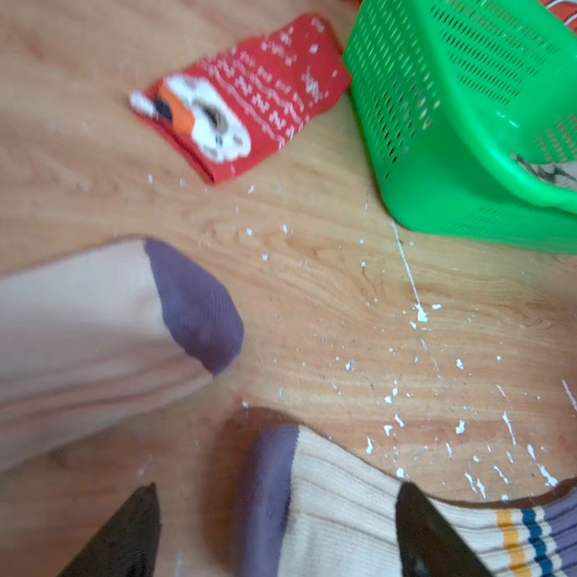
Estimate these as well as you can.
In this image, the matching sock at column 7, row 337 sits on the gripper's left.
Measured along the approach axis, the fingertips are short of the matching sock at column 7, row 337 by 5.9 centimeters.
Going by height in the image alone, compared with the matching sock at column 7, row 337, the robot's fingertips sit lower.
